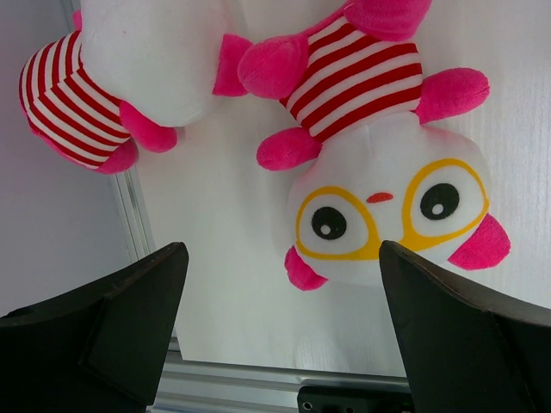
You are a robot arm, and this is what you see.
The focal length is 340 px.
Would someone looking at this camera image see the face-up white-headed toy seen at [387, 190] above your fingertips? Yes.
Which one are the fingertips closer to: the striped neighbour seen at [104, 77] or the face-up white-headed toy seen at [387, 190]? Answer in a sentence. Checking the striped neighbour seen at [104, 77] against the face-up white-headed toy seen at [387, 190], the one nearer my gripper is the face-up white-headed toy.
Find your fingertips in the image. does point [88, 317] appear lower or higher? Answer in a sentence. In the image, point [88, 317] appears lower than the fingertips.
